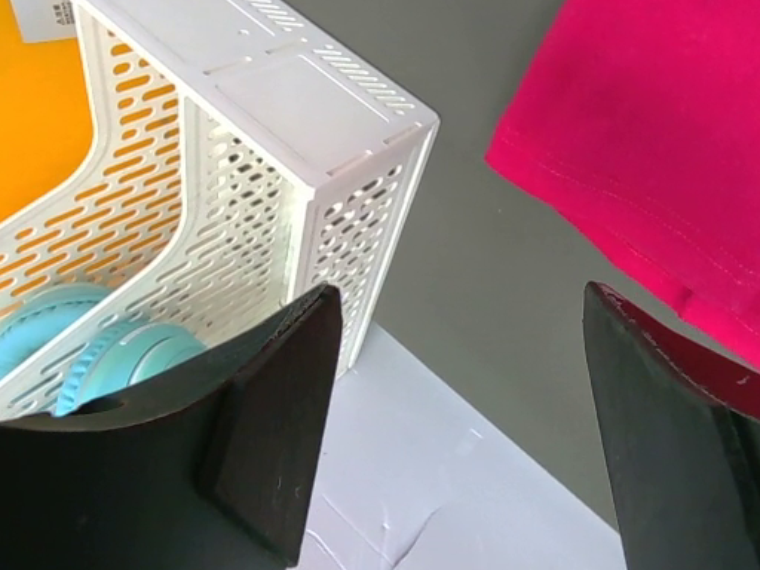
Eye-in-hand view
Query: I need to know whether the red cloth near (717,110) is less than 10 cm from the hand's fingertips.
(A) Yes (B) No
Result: (B)
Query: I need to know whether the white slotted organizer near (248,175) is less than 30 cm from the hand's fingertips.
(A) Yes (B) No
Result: (A)
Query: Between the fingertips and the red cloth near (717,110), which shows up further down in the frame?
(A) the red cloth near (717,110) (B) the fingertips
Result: (B)
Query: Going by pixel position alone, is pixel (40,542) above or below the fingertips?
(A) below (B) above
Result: (A)
